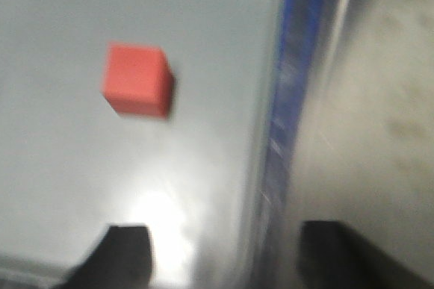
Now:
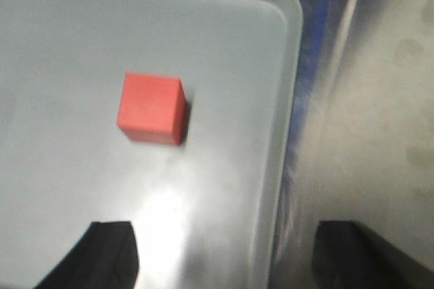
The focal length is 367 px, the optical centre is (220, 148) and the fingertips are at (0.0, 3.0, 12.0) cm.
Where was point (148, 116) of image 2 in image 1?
[132, 86]
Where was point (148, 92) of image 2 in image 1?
[132, 62]
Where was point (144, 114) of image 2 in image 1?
[129, 84]
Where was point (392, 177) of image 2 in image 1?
[373, 149]
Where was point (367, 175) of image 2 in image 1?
[349, 149]
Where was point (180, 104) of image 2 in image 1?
[164, 76]
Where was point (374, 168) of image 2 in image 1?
[356, 141]
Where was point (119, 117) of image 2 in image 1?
[104, 86]
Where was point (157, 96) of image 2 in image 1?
[141, 67]
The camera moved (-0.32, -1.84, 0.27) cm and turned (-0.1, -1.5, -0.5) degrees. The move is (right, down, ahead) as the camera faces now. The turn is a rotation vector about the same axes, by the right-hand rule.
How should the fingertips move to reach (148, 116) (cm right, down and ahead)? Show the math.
Match in image 1: (132, 86)
Lens distortion: small
With the camera's turn undone = (132, 86) rotated by (0.1, 1.5, 0.5) degrees = (143, 85)
Parallax in y = 85 - 116 = -31 px
Pixels from centre = 85 - 148 = -63 px
Depth = (focal length · move down - pixels from centre · move ahead) / parallax = (367 · (-1.84) - (-63) · 0.27) / (-31) = (-675.28 - (-17.01)) / (-31) = -658.27 / (-31) = 21.2 cm
Right of the camera = (x - centre x) · depth / focal length = (148 - 220) · 21.2 / 367 = -4.2 cm
Down from the camera = (y - centre y) · depth / focal length = (116 - 148) · 21.2 / 367 = -1.8 cm
From the fingertips = (right, down, depth) - fingertips = (-4.2, -1.8, 21.2) - (0.0, 3.0, 12.0) = (-4.2, -4.8, 9.2) cm
Is that point where the fingertips would close? no
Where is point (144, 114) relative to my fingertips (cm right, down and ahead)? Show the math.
Match in image 1: (129, 84)
Lens distortion: small
With the camera's turn undone = (129, 84) rotated by (0.1, 1.5, 0.5) degrees = (140, 83)
Parallax in y = 83 - 114 = -31 px
Pixels from centre = 83 - 148 = -65 px
Depth = (focal length · move down - pixels from centre · move ahead) / parallax = (367 · (-1.84) - (-65) · 0.27) / (-31) = (-675.28 - (-17.55)) / (-31) = -657.73 / (-31) = 21.2 cm
Right of the camera = (x - centre x) · depth / focal length = (144 - 220) · 21.2 / 367 = -4.4 cm
Down from the camera = (y - centre y) · depth / focal length = (114 - 148) · 21.2 / 367 = -2.0 cm
From the fingertips = (right, down, depth) - fingertips = (-4.4, -2.0, 21.2) - (0.0, 3.0, 12.0) = (-4.4, -5.0, 9.2) cm
Is that point where the fingertips would close? no
